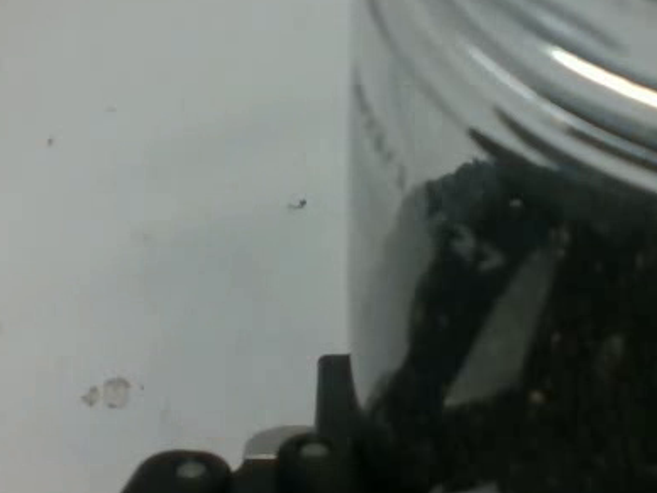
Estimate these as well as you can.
From this vantage point, how far off is pixel 168,385? Answer in a sentence. -> Pixel 168,385 lies at roughly 397 mm from the camera.
From this vantage point, how far off is pixel 248,373? Answer in a sentence. -> Pixel 248,373 lies at roughly 388 mm from the camera.
From this vantage point, how far off is pixel 185,16? Answer in a sentence. -> Pixel 185,16 lies at roughly 462 mm from the camera.
From this vantage point, how far off is pixel 320,309? Answer in a sentence. -> Pixel 320,309 lies at roughly 388 mm from the camera.
From this vantage point, how far off is pixel 188,439? Answer in a sentence. -> Pixel 188,439 lies at roughly 386 mm from the camera.
